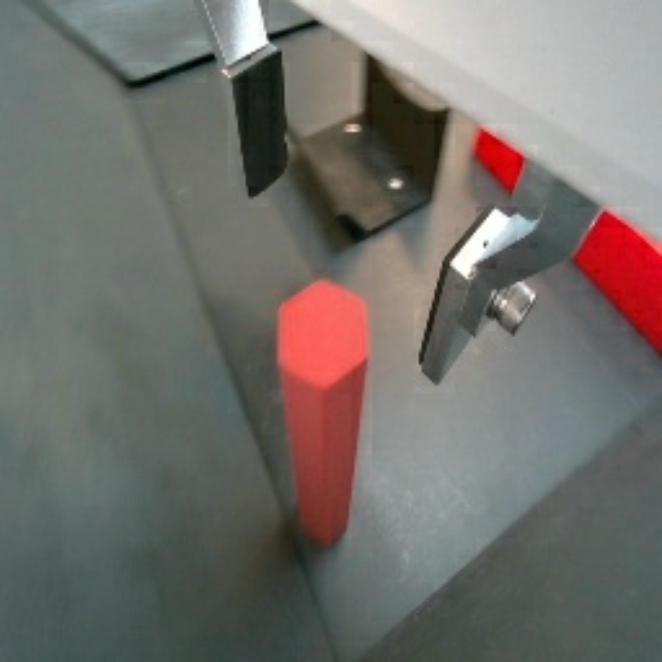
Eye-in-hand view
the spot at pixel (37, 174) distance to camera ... 27.6 centimeters
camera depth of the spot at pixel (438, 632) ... 20.6 centimeters
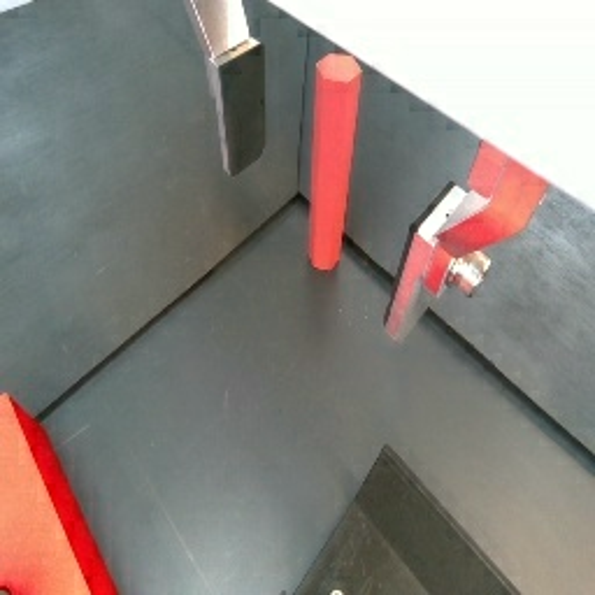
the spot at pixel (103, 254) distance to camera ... 30.9 centimeters
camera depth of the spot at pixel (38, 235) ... 28.5 centimeters
